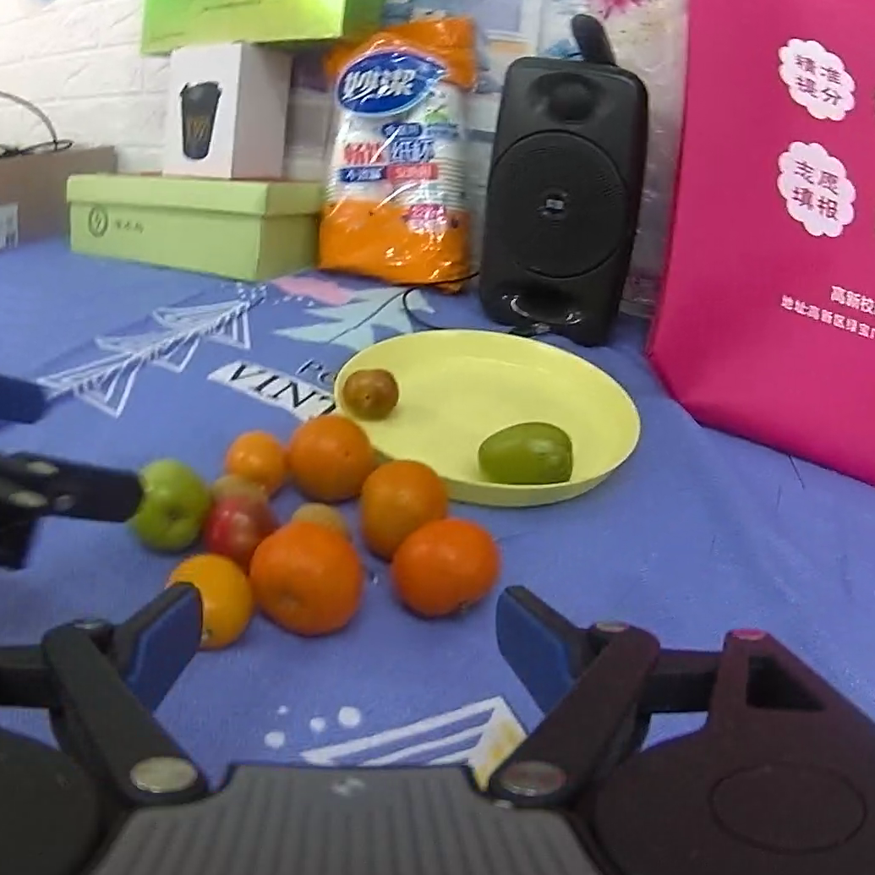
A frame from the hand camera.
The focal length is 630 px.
Prompt: Facing the camera, which way do I nudge the green fruit at (530, 453) so it gets nearer the orange at (304, 568), my right or left?
Response: right

Prompt: From the camera's view, which side of the green fruit at (530, 453) faces away from the brownish fruit at (370, 392), right or left, so a sideways reach there won't hit the brownish fruit at (370, 392)?
Response: right

Prompt: Moving straight from the camera at a steady speed, which of the brownish fruit at (370, 392) or the orange at (304, 568) would be reached later?
Response: the brownish fruit

